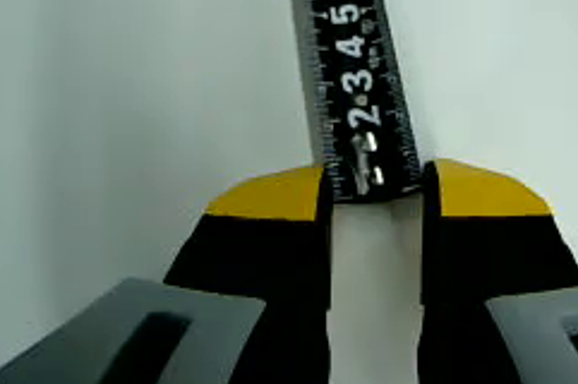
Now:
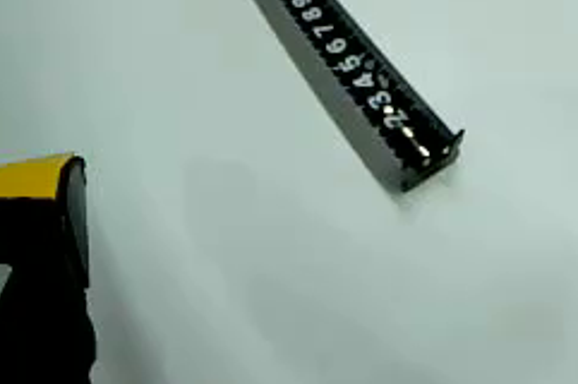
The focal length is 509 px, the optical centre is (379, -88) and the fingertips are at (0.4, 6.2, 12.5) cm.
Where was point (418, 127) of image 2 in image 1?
[385, 143]
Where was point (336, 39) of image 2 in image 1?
out of view
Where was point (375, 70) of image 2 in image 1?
[370, 38]
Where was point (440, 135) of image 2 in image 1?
[405, 168]
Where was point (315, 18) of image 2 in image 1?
out of view
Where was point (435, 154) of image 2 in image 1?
[390, 187]
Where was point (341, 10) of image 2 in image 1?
out of view
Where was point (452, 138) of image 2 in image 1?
[417, 176]
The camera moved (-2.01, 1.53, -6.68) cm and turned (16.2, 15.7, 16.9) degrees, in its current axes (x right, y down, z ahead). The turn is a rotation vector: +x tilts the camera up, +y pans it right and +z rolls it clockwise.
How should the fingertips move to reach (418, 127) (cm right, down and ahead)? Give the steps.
Same point in image 1: (385, 143)
Lens distortion: large, but it mostly cancels out here
With the camera's turn undone = (385, 143) rotated by (-16.2, -15.7, -16.9) degrees = (338, 361)
Disparity in y = 361 − 127 = 234 px
Pixels from centre = 361 − (-88) = 449 px
Depth = (focal length × move down − pixels from centre × move ahead) / disparity = (509 × 1.53 − 449 × (-6.68)) / 234 = (778.77 − (-2999.32)) / 234 = 3778.09 / 234 = 16.1 cm
Right of the camera ≈ 1.4 cm
Down from the camera ≈ 7.3 cm
Offset = (right, down, depth) − fingertips = (1.4, 7.3, 16.1) − (0.4, 6.2, 12.5) = (1.0, 1.1, 3.6) cm
Would closing now pinch that exact spot? no
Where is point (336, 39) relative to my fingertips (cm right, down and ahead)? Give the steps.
Same point in image 1: out of view, so can't triangulate
Estimated depth ≈ 19.7 cm
Right of the camera = (x − centre x) × depth / focal length = (336 − 379) × 19.7 / 509 = -1.7 cm
Down from the camera = (y − centre y) × depth / focal length = (39 − (-88)) × 19.7 / 509 = 4.9 cm
Offset = (right, down, depth) − fingertips = (-1.7, 4.9, 19.7) − (0.4, 6.2, 12.5) = (-2.1, -1.3, 7.2) cm
Would closing now pinch that exact spot? no
